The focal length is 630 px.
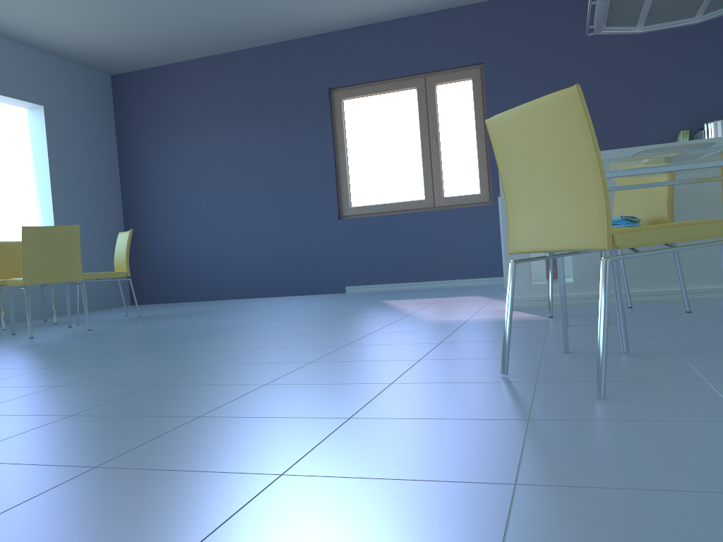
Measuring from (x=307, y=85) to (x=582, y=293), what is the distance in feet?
12.4

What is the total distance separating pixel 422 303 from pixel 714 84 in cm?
304

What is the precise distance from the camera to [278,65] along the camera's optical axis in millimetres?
6156

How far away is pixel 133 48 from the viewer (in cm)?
600

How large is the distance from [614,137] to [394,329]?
3.33 meters

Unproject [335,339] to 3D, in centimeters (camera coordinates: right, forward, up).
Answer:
(-11, 273, -30)

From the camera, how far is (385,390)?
1.65m

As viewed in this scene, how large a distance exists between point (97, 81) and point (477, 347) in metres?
5.84

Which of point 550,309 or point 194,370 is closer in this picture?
point 194,370

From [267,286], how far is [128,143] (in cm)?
223

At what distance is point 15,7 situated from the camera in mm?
4903

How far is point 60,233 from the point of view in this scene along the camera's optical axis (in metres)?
4.02

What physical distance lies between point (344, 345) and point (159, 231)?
469cm

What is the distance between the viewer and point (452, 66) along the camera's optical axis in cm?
563

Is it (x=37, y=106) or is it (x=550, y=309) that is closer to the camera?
(x=550, y=309)

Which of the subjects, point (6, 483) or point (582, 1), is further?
point (582, 1)

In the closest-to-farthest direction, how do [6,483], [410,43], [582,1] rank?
[6,483] → [582,1] → [410,43]

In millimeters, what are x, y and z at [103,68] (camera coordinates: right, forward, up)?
(-2682, 6508, 2110)

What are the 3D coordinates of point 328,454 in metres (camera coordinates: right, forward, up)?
(-0.06, 1.16, -0.34)

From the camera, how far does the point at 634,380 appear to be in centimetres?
155

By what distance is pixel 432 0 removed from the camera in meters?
5.40

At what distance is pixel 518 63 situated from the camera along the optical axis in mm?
5453

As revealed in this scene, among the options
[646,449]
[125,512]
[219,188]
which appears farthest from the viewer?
[219,188]
